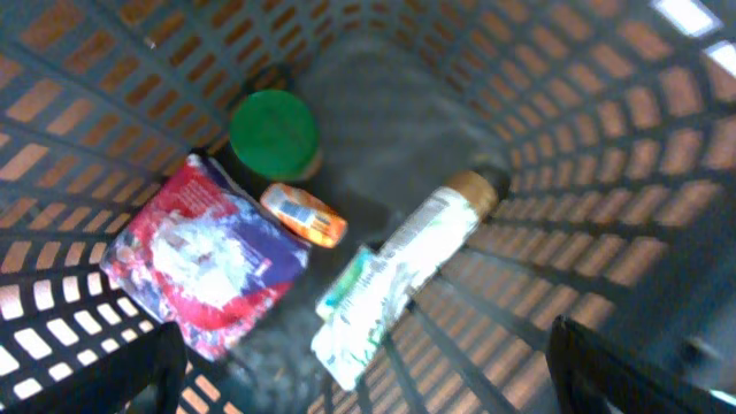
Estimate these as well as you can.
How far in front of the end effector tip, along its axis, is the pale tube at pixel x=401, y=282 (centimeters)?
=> about 18.8 centimeters
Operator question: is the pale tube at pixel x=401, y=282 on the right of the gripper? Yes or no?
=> yes
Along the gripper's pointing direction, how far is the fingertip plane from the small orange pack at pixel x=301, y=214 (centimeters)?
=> about 20.8 centimeters
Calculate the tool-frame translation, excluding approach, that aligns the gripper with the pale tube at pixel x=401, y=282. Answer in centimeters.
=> right by 2.8 centimeters, down by 12.4 centimeters
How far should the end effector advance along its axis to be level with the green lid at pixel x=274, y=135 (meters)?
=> about 0.218 meters
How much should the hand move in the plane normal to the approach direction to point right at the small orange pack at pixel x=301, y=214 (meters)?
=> left by 0.056 meters, down by 0.070 meters
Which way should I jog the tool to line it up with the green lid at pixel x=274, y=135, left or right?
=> left
